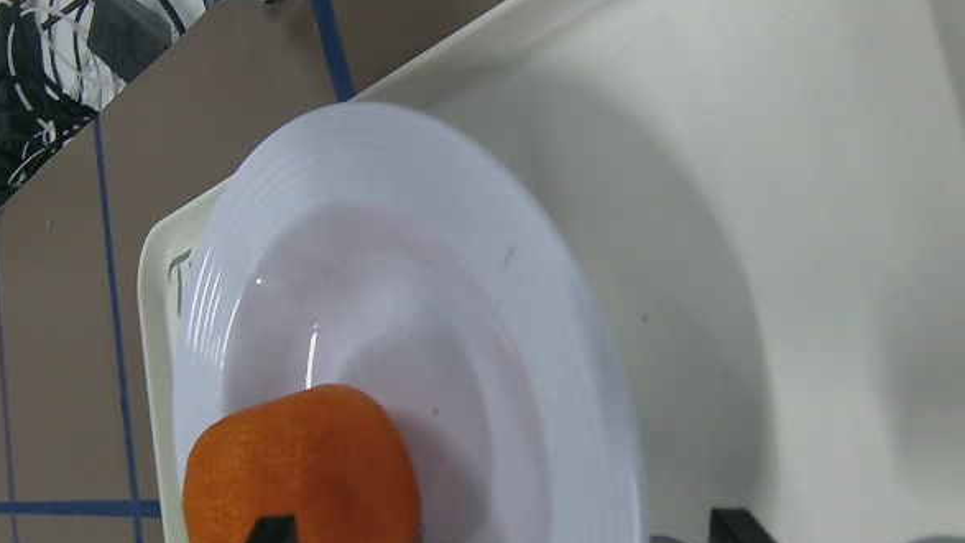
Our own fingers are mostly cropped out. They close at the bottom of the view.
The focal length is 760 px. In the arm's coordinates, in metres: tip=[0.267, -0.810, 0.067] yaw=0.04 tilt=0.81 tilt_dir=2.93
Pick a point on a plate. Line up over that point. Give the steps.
Plate: at (378, 259)
Where the gripper would land: (596, 503)
Offset right in the picture ≈ -0.095 m
Offset up in the picture ≈ 0.067 m
Picture right, in the arm's axes = (cos(yaw), sin(yaw)) = (cos(0.04), sin(0.04)) = (0.999, 0.040)
Picture up, in the arm's axes = (-sin(yaw), cos(yaw)) = (-0.040, 0.999)
Move = offset right × picture right + offset up × picture up = -0.095 × (0.999, 0.040) + 0.067 × (-0.040, 0.999) = (-0.098, 0.063) m
Target = tip + move = (0.267, -0.810) + (-0.098, 0.063) = (0.169, -0.747) m
Distance to move = √((-0.098)² + 0.063²) = 0.117 m
Already lined up (within 0.02 m)? 0.117 ≥ 0.02, so no
